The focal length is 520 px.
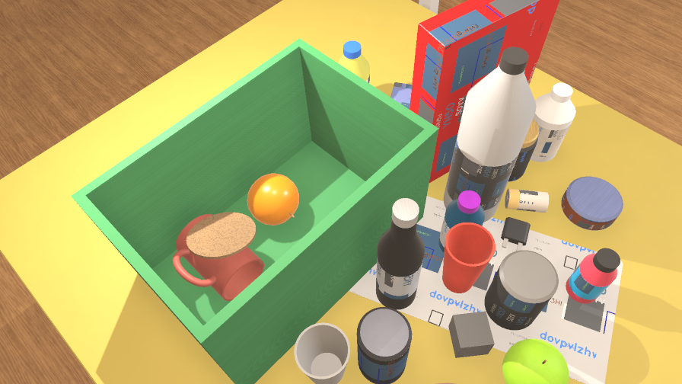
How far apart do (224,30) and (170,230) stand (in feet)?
5.247

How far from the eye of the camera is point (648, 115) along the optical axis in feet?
6.029

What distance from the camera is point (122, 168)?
64.6 cm

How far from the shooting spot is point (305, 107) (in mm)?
860

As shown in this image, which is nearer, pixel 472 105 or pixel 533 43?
pixel 472 105

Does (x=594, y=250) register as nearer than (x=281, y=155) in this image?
Yes

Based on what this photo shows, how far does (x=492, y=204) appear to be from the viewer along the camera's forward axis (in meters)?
0.792

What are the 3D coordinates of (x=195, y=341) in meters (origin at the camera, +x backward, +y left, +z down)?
(-0.744, 0.208, 0.215)

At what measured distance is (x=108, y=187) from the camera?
2.113 feet

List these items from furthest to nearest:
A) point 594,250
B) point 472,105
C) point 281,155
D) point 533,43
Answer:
point 281,155 → point 594,250 → point 533,43 → point 472,105

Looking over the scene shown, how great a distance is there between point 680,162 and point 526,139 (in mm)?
310

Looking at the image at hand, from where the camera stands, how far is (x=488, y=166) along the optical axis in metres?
0.704

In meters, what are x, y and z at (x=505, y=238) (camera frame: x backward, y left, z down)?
(-0.806, -0.255, 0.073)

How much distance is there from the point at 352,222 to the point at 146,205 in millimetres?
295

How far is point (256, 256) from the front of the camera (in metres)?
0.750

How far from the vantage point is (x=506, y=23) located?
2.174 feet

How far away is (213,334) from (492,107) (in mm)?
414

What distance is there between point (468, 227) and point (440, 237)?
0.309ft

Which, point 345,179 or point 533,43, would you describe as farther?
point 345,179

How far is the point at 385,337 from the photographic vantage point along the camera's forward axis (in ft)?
2.012

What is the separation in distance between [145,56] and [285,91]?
5.112 feet

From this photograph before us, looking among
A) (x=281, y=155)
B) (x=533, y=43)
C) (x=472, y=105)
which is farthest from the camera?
(x=281, y=155)

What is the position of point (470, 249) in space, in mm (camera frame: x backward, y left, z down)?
(-748, -186, 83)
